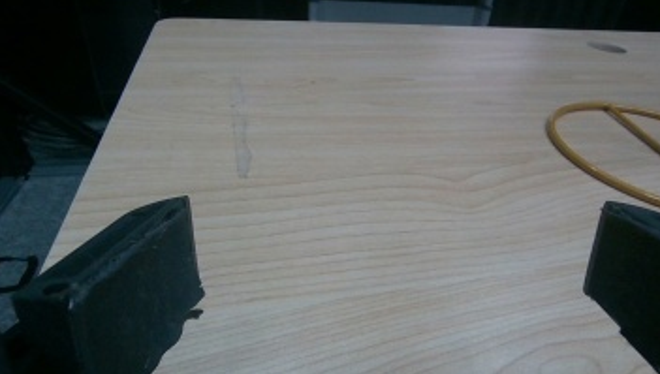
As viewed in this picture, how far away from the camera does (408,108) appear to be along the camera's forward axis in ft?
1.045

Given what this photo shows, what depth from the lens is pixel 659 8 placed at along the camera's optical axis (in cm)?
129.6

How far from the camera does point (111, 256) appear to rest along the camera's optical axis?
2.61 inches

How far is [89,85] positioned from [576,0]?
2.083 meters

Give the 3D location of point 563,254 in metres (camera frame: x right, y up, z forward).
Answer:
(0.112, -0.032, 0.188)

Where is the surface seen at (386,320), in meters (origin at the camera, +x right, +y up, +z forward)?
(0.022, -0.051, 0.154)

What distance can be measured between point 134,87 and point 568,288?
0.319 metres

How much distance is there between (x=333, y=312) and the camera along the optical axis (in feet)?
0.514

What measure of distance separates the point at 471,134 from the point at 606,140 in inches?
4.15

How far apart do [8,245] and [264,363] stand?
1156 millimetres

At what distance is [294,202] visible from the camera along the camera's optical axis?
0.213 meters

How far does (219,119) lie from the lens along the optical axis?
285 millimetres

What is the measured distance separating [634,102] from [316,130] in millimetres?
303

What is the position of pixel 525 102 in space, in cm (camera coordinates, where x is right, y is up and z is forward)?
(16.8, 7.3, 34.4)

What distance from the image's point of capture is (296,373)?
13.6cm

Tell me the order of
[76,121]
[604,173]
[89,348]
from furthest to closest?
[76,121] > [604,173] > [89,348]

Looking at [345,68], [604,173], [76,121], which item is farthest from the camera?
[76,121]

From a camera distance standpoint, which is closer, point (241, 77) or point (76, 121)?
point (241, 77)

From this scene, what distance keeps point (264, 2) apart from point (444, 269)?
5.383 ft

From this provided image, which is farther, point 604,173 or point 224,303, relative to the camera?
point 604,173

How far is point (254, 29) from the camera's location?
47.6 cm

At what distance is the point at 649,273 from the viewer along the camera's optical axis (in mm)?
73
